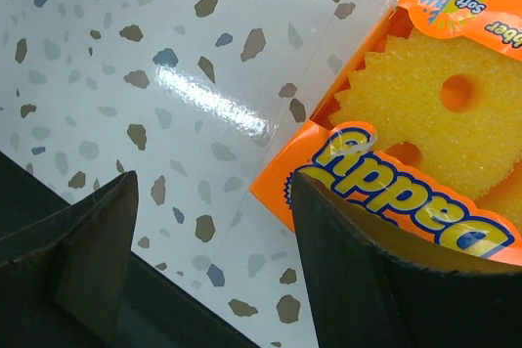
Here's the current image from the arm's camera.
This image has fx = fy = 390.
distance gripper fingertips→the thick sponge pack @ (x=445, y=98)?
The fingertips are 9.8 cm from the thick sponge pack @ (x=445, y=98).
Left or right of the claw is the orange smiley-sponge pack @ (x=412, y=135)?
From what I can see, right.
